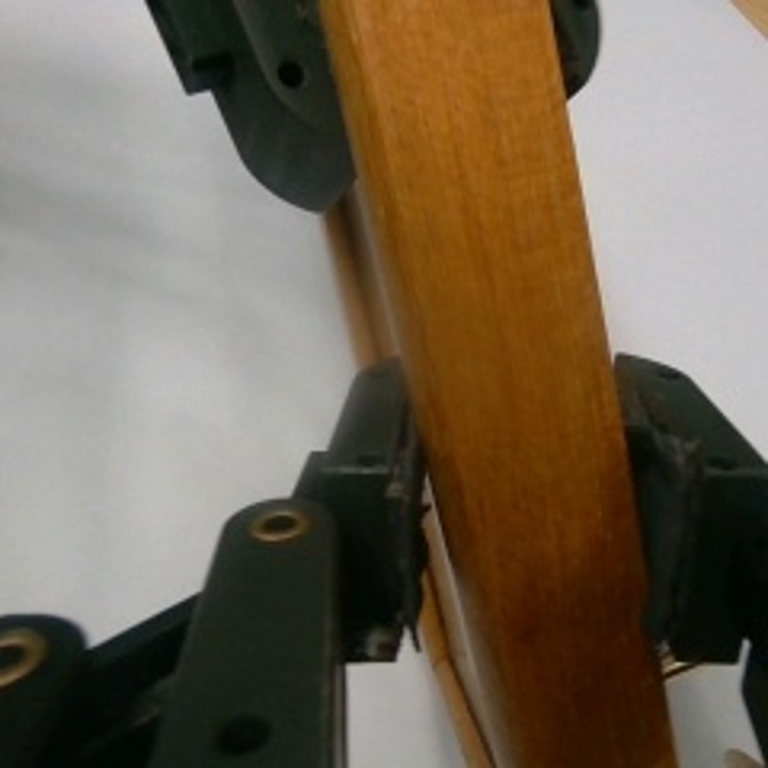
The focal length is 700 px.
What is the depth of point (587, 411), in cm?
7.8
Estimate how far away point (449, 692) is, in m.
0.20
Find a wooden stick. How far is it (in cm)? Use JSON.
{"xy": [446, 65], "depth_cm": 6.9}
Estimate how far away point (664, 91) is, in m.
0.41
